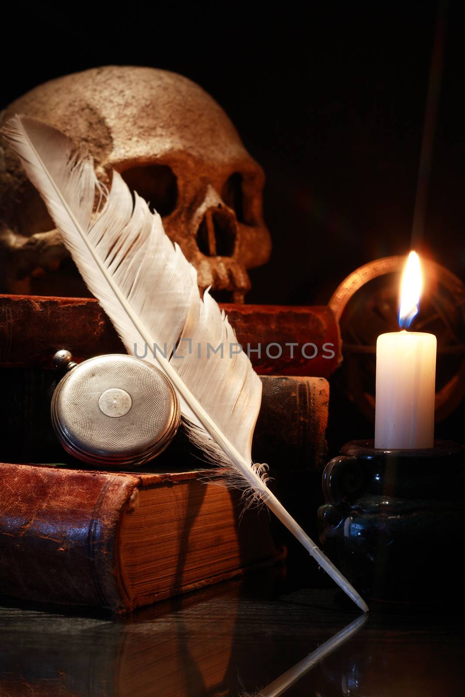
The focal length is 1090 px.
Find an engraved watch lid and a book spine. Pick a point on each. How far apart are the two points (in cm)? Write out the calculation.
Engraved watch lid: pixel (114, 411), depth ≈ 43.1 cm
Book spine: pixel (292, 423), depth ≈ 47.4 cm
Gap in the image plane ≈ 7.3 cm
Depth gap = 47.4 − 43.1 = 4.3 cm
Total distance = √(gap in the image plane² + depth gap²) = √(7.3² + 4.3²) = 8.5 cm
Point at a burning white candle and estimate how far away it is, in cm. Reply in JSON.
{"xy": [406, 374], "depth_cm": 40.8}
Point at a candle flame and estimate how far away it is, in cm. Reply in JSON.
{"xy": [410, 291], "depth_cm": 42.8}
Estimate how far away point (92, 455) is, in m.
0.427
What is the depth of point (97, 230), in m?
0.505
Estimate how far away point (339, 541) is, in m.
0.405
